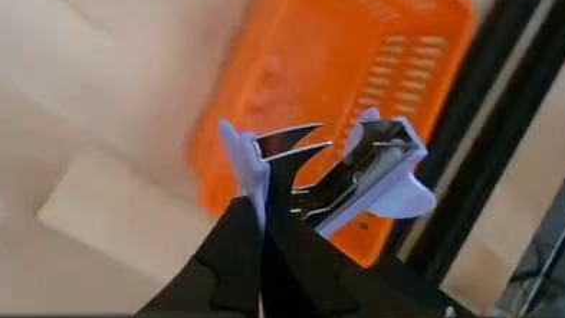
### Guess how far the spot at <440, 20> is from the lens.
0.271 meters.

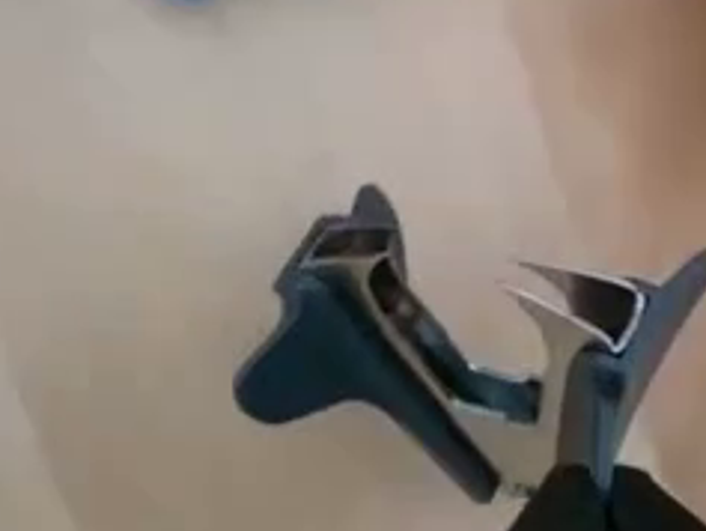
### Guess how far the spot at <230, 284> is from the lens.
0.156 meters.

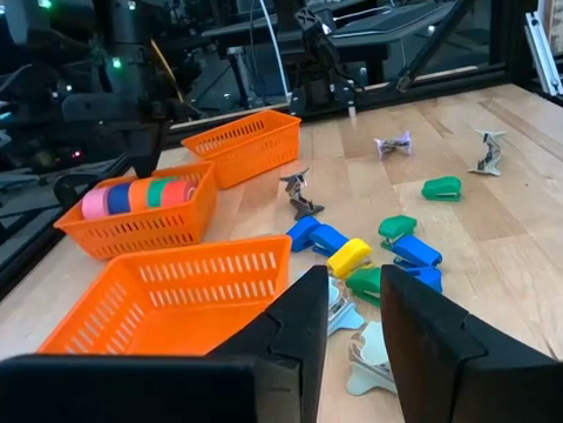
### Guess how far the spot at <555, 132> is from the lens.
0.466 meters.

